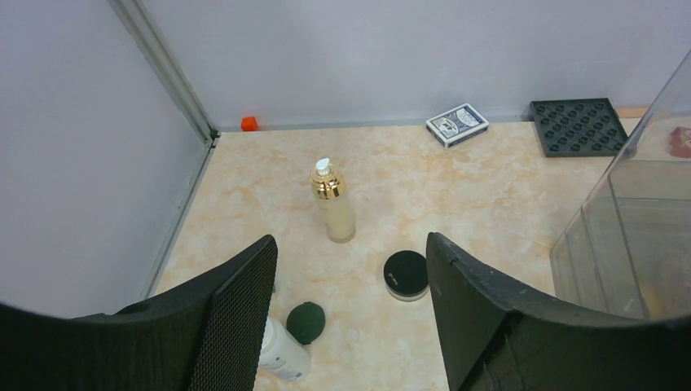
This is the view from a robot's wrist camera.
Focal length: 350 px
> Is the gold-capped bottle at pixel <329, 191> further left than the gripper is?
yes
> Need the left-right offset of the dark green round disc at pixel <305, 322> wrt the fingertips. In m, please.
Roughly 0.059 m left for the dark green round disc at pixel <305, 322>.
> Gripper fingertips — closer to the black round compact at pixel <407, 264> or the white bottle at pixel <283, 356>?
It's the white bottle.
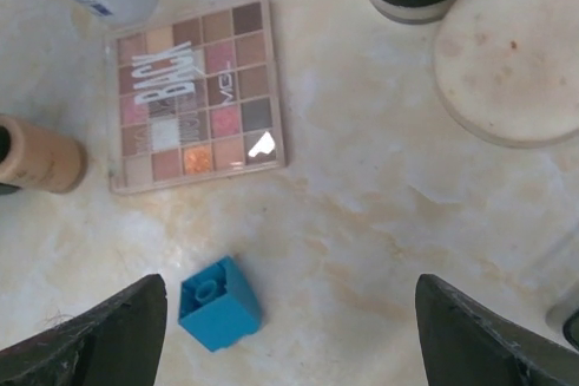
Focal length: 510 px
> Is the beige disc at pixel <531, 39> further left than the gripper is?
no
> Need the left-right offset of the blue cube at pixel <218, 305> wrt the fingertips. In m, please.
Roughly 0.038 m left for the blue cube at pixel <218, 305>.
